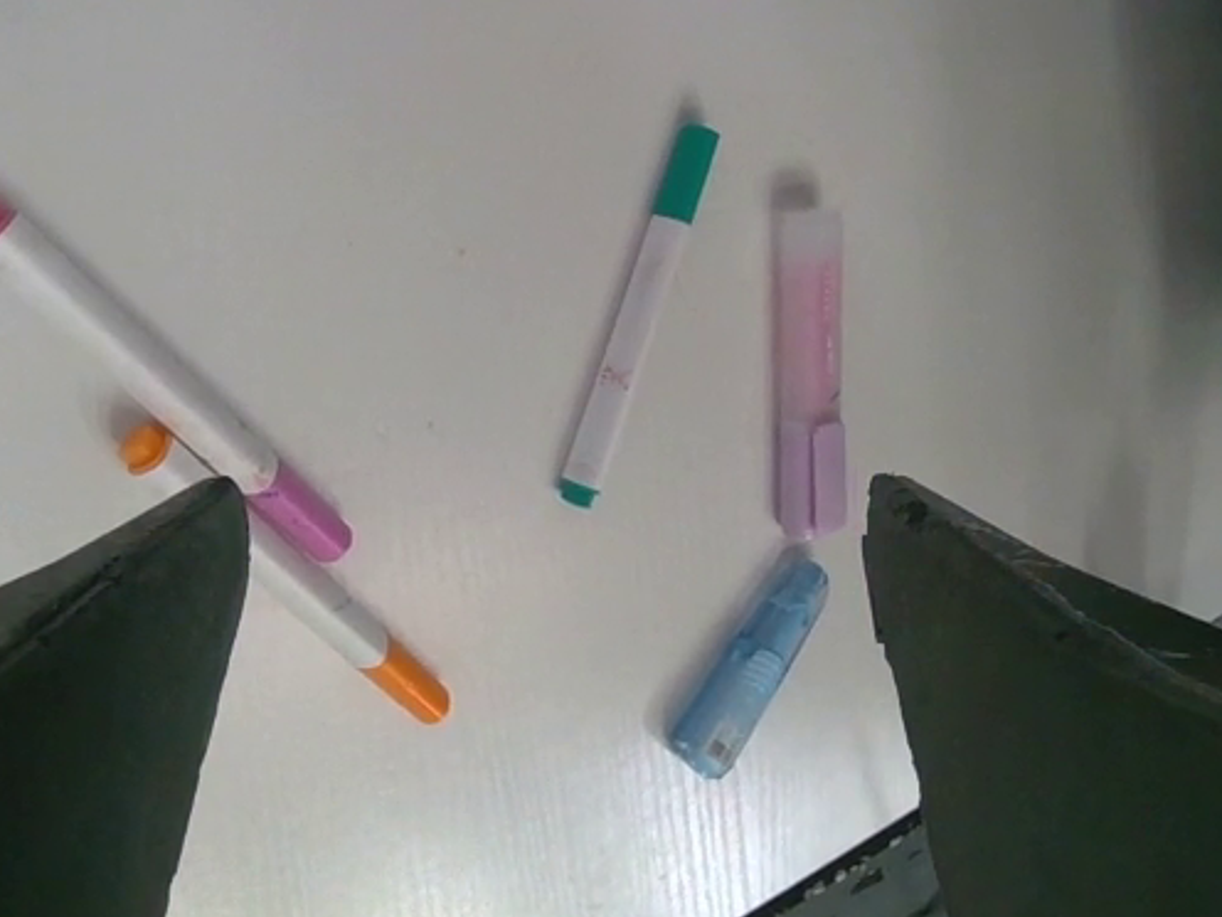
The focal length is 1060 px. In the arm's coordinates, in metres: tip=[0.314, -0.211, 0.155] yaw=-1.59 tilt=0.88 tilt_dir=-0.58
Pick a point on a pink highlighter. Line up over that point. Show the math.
Pink highlighter: pixel (809, 230)
Where the gripper would land: (248, 358)
Error right in the picture ≈ 0.194 m
Error up in the picture ≈ 0.028 m
Picture right, in the arm's axes = (cos(yaw), sin(yaw)) = (cos(-1.59), sin(-1.59)) = (-0.019, -1.000)
Picture up, in the arm's axes = (-sin(yaw), cos(yaw)) = (1.000, -0.019)
Move = error right × picture right + error up × picture up = 0.194 × (-0.019, -1.000) + 0.028 × (1.000, -0.019) = (0.024, -0.195) m
Target = tip + move = (0.314, -0.211) + (0.024, -0.195) = (0.338, -0.406) m
Distance to move = √(0.024² + (-0.195)²) = 0.196 m
Lined up before the move (within 0.02 m)? 0.196 ≥ 0.02, so no
